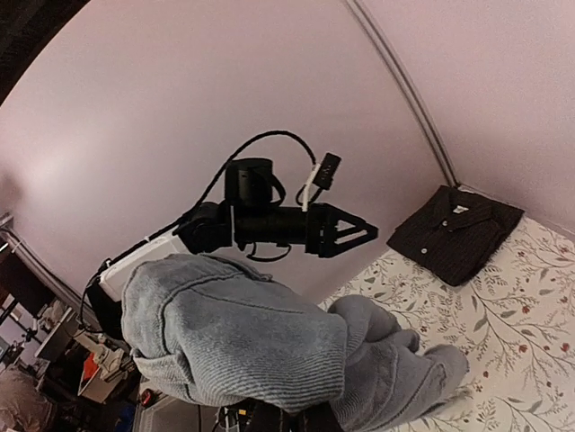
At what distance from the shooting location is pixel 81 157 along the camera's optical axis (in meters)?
0.583

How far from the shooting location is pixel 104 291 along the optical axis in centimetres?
43.6

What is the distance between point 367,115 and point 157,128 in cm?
48.2

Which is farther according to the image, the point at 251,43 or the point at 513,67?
the point at 251,43

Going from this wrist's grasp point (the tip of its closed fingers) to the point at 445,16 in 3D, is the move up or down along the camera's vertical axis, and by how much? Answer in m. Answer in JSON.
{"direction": "up", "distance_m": 0.400}

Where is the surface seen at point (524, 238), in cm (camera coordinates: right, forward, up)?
(48.2, 50.0, -5.0)

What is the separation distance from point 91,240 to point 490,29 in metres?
0.926

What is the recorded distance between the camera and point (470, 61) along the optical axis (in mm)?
443

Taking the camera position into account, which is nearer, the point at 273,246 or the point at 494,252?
the point at 494,252

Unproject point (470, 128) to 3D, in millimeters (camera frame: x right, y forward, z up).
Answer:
(400, 579, 190)

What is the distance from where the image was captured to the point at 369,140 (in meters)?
0.716

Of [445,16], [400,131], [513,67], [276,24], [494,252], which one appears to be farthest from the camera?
[400,131]

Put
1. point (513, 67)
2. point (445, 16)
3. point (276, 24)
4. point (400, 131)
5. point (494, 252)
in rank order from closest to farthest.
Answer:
point (513, 67) → point (445, 16) → point (494, 252) → point (276, 24) → point (400, 131)

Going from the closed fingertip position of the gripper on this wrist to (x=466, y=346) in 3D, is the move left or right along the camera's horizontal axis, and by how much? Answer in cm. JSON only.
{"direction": "right", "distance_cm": 30.7}

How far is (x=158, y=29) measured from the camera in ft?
1.753

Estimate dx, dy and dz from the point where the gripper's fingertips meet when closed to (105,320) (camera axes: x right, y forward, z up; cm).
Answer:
(-32.2, 35.6, -13.4)

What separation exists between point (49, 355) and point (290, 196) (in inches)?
39.17

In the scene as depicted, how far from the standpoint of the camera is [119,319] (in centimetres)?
45.1

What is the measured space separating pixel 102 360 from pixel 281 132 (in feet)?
4.356

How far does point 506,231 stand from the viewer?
530mm

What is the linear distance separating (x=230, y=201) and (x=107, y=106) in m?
0.401

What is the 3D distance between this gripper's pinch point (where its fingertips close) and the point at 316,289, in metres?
0.725

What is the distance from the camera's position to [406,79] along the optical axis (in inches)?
26.01

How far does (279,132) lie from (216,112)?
0.147 metres

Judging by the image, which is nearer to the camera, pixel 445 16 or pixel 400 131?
pixel 445 16

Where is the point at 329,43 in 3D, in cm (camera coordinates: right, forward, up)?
(9.2, 62.2, 38.8)

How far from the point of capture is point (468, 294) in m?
0.512
